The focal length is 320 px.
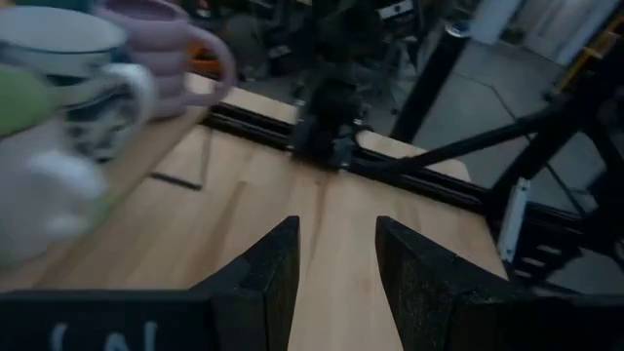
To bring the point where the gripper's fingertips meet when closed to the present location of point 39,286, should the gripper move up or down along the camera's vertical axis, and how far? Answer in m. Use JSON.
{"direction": "down", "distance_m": 0.051}

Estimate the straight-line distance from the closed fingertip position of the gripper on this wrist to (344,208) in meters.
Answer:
0.44

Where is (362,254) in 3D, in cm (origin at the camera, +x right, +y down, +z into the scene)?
(7.4, 11.7, 48.2)

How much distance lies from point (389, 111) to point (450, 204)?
8.278 ft

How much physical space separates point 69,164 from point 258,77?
113.09 inches

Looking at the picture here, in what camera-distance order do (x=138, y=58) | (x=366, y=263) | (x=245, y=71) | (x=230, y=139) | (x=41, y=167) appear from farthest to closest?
(x=245, y=71) → (x=230, y=139) → (x=366, y=263) → (x=138, y=58) → (x=41, y=167)

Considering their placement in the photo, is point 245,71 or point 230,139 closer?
point 230,139

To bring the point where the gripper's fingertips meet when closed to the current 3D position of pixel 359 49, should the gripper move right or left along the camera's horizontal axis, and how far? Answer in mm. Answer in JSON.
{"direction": "right", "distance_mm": 39}

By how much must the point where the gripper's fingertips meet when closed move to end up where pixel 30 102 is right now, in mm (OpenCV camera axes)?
(-164, -60, 60)

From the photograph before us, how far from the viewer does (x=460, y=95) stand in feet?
12.57

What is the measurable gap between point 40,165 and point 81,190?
22 mm

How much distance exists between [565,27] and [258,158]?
646.5 cm

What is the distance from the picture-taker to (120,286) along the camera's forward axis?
0.35 metres

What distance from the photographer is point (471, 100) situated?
375.3cm

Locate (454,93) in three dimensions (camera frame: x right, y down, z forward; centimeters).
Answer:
(170.9, -103.6, 380.8)

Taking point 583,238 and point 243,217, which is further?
point 583,238

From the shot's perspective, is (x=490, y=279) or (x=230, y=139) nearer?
(x=490, y=279)

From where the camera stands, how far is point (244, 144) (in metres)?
0.61

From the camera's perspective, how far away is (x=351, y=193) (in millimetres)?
586

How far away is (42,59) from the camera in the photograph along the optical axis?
20.1 centimetres

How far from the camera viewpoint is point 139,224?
41.4 centimetres

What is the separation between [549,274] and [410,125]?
127.9 cm

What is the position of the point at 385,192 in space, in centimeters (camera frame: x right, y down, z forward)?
(14.0, 2.7, 61.7)

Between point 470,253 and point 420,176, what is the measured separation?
0.18m

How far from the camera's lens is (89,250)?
371 millimetres

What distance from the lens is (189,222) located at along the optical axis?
1.439 feet

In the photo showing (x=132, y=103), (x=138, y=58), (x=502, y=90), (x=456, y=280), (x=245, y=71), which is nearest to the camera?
(x=456, y=280)
